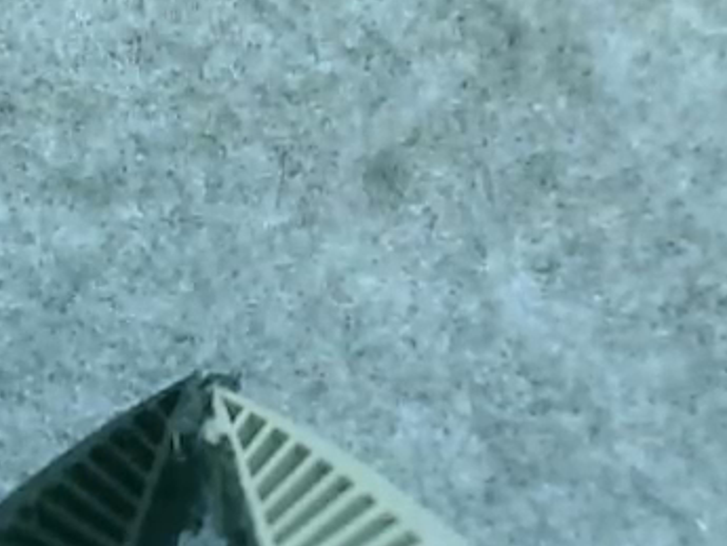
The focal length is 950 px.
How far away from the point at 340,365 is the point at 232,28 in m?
0.052

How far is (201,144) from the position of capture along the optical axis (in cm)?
13.7

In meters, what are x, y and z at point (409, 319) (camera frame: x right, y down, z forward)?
(0.007, 0.007, 0.137)

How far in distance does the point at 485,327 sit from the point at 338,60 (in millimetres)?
44

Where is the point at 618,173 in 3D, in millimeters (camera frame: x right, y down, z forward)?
(36, -14, 140)

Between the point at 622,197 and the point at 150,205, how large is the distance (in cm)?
6.8

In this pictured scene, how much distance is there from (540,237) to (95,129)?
0.218ft

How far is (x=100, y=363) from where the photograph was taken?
13.4 cm

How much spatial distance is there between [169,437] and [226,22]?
62 millimetres

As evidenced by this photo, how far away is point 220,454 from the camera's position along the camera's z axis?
0.382ft

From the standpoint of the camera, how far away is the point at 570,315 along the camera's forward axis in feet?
0.454

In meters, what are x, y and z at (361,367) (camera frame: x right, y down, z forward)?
(0.000, 0.014, 0.136)

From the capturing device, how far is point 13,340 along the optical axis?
0.133 meters

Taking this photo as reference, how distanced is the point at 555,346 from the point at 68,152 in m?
0.076

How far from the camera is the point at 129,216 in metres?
0.136

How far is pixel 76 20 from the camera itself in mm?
138

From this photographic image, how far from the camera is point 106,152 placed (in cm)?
13.6

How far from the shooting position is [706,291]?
14.0 centimetres
